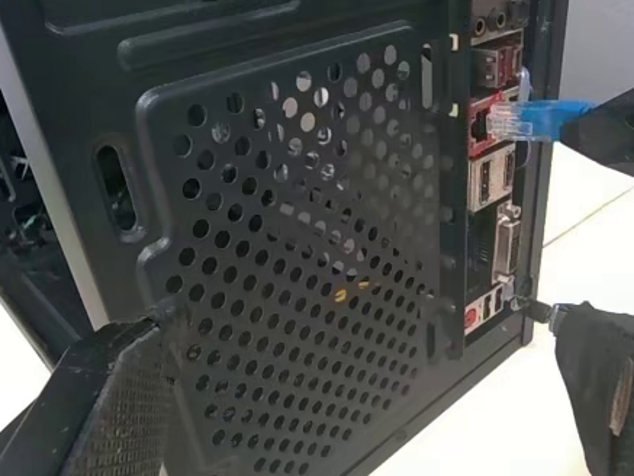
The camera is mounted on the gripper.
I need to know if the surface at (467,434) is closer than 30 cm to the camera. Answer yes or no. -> yes
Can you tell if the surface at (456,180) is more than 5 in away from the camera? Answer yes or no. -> yes
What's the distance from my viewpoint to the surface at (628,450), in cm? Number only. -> 7.4
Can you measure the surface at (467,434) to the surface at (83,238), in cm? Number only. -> 18.4
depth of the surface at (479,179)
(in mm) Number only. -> 216
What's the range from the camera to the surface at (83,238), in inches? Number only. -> 4.9
